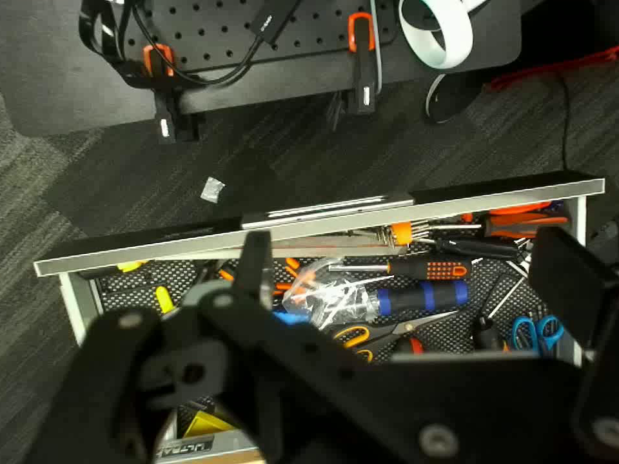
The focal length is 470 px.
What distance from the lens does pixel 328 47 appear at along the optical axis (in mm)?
572

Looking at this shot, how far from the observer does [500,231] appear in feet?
2.00

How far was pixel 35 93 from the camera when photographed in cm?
61.1

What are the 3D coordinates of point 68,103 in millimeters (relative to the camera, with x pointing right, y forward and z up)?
(-300, 613, 161)

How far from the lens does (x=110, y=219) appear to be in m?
1.46

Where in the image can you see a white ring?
[434, 48]

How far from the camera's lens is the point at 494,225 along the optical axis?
60.6cm

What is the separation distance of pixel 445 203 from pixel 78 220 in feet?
4.07

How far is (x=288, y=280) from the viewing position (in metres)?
0.66

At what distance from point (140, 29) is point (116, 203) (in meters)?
0.98

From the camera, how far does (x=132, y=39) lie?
1.900 feet

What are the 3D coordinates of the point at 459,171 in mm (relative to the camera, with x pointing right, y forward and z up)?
(465, 1440, 189)

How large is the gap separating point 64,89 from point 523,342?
736mm

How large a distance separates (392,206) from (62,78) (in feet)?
1.43

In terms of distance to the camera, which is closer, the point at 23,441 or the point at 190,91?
the point at 190,91

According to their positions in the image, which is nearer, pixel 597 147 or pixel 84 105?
pixel 84 105

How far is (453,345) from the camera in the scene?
0.72 m

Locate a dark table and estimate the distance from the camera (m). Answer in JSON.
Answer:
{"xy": [84, 71], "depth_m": 0.602}
